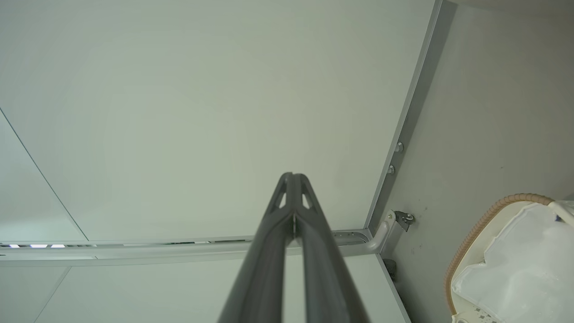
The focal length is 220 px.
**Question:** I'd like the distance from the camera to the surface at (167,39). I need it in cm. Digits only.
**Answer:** 52.2

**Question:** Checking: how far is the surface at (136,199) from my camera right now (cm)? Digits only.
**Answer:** 76.2

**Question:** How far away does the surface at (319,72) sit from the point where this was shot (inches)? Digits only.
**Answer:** 23.4

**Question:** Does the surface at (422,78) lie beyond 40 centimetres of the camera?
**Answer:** yes

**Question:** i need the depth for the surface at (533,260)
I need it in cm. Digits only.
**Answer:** 33.9

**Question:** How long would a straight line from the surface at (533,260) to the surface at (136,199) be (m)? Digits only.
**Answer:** 1.014

